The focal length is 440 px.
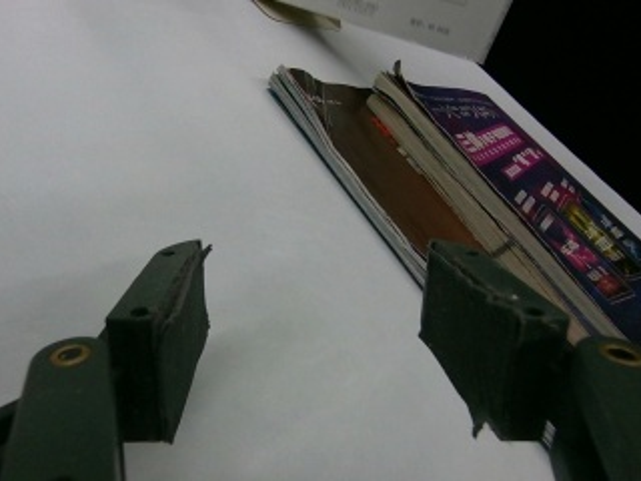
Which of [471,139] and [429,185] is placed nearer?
[429,185]

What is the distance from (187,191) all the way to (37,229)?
0.06 m

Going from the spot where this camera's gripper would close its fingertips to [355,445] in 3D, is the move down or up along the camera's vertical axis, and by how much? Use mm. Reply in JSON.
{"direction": "down", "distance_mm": 56}

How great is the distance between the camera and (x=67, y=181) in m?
0.14

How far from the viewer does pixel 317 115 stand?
23.5 cm

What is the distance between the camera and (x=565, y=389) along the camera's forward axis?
0.07 meters

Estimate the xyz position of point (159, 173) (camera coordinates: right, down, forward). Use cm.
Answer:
(-6.3, -2.6, 16.5)

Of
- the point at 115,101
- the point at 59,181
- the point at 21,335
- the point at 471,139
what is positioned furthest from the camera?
the point at 471,139

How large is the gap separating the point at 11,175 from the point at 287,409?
11.6cm

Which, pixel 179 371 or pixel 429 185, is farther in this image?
pixel 429 185

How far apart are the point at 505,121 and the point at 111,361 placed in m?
0.38

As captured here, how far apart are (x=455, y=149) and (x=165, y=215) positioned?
177mm

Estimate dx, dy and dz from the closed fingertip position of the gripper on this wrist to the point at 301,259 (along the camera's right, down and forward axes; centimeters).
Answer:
(-0.7, 0.0, 6.2)

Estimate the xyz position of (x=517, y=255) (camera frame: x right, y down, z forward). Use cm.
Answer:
(10.2, 0.8, 23.6)

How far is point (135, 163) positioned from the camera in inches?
6.39

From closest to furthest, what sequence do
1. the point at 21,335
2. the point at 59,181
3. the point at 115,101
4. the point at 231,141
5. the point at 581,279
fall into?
1. the point at 21,335
2. the point at 59,181
3. the point at 115,101
4. the point at 231,141
5. the point at 581,279

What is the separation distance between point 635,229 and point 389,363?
37.5 centimetres

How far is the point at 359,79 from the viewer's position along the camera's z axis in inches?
13.27

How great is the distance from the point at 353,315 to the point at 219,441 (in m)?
0.07

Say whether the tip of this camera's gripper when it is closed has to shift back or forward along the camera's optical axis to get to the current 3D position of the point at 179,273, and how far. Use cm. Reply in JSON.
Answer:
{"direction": "back", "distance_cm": 3.2}

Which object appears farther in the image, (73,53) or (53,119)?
(73,53)

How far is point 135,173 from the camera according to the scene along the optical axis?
0.16 meters

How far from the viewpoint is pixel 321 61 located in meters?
0.32

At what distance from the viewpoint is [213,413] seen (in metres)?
0.12

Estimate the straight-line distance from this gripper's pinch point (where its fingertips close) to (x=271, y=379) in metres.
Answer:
0.04

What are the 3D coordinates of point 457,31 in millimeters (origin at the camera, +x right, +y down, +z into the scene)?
(81, -126, 268)

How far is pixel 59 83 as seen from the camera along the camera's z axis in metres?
0.17
